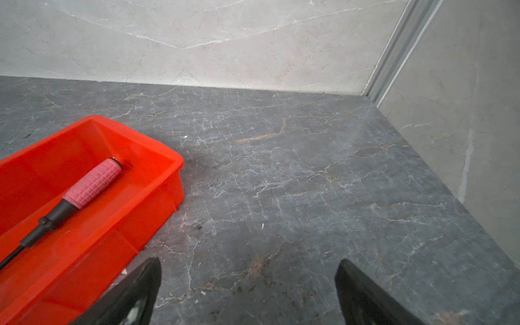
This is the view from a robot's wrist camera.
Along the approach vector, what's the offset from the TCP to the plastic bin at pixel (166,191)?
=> Approx. 80 millimeters.
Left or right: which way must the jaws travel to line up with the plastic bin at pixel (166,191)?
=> Left.
